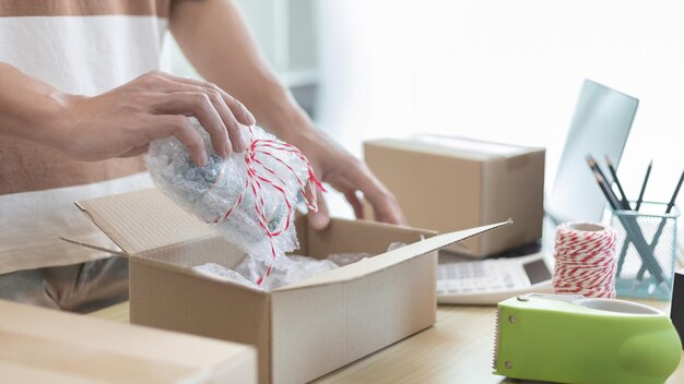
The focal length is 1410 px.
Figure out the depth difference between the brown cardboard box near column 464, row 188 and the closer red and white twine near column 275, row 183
0.32 m
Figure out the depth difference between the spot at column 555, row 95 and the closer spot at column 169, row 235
0.90 m
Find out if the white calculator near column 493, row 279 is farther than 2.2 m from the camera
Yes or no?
no
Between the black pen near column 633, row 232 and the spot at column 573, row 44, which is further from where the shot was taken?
the spot at column 573, row 44
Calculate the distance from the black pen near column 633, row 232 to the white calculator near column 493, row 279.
0.16 m
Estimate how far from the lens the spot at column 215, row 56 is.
1.76 m
